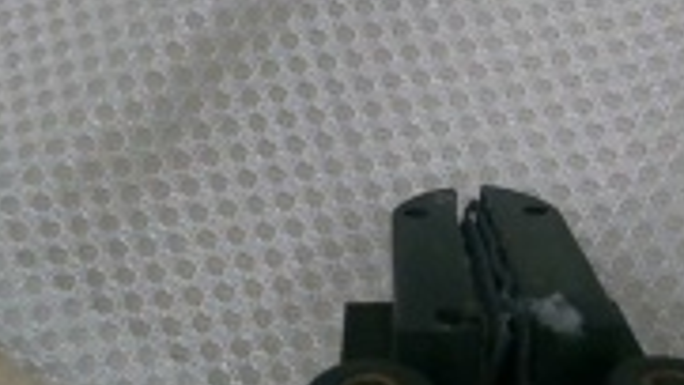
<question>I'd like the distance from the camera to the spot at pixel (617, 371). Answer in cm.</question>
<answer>Around 7.0 centimetres.</answer>
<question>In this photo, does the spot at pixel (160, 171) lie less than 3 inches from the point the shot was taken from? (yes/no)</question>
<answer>No.</answer>
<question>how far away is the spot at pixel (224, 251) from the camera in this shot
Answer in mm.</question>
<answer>That's 129 millimetres.</answer>
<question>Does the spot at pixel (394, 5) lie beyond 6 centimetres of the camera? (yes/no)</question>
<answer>Yes.</answer>
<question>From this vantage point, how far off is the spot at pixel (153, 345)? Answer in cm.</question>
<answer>I'd estimate 12.7 centimetres.</answer>
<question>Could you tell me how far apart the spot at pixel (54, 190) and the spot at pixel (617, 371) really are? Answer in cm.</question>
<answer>9.6 centimetres</answer>
